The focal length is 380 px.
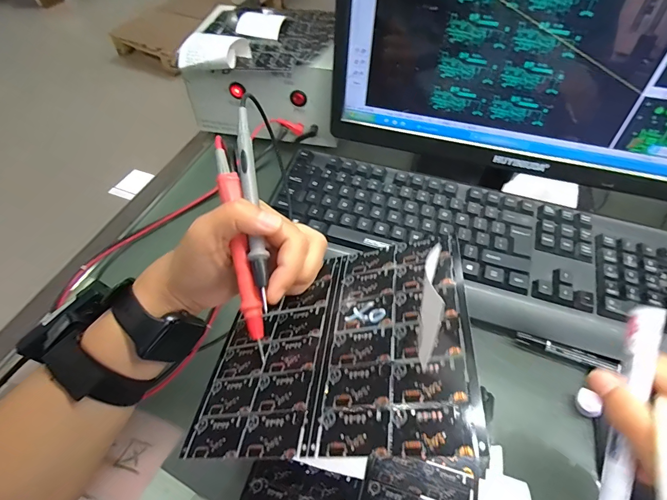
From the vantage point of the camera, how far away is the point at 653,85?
0.337m

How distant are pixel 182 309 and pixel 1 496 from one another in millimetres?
157

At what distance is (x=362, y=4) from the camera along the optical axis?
36.4cm

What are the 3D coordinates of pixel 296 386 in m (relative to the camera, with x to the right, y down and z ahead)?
(-0.021, 0.079, 0.216)

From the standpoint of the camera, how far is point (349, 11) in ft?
1.215

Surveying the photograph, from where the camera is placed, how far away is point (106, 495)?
0.287m

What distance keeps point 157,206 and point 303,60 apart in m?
0.250

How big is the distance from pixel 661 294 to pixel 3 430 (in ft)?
1.793

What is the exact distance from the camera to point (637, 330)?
0.762 feet

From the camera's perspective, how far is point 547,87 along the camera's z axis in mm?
364

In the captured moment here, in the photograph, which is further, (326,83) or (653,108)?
(326,83)

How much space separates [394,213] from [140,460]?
1.076 feet

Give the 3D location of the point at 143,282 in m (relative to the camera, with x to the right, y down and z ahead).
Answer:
(-0.135, 0.023, 0.267)

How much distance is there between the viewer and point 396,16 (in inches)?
21.81

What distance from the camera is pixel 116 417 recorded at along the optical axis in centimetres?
26.9

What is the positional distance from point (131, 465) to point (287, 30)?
19.18 inches

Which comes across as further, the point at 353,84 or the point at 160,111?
the point at 160,111

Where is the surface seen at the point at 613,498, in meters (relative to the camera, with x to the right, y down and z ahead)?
(0.171, 0.152, 0.229)

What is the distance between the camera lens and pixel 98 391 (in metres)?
0.249

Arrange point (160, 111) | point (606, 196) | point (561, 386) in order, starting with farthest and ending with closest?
point (160, 111) → point (606, 196) → point (561, 386)

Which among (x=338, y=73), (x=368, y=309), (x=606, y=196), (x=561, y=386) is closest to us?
(x=368, y=309)

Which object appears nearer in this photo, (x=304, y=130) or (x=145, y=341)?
(x=145, y=341)

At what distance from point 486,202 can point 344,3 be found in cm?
25.4
